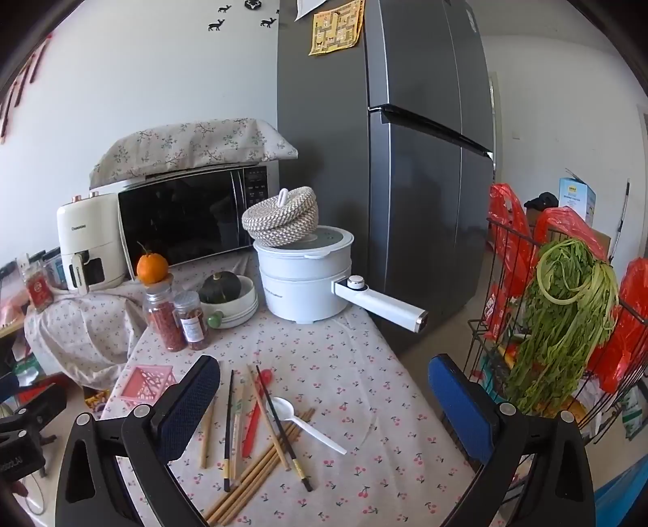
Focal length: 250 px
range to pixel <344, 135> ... 61.7 cm
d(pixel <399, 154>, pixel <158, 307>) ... 64.8 cm
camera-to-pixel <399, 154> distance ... 53.8 cm
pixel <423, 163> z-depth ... 60.5 cm
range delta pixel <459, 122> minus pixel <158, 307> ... 22.5 cm
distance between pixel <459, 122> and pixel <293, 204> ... 70.3 cm
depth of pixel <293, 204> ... 47.0 cm
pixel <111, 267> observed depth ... 54.7 cm
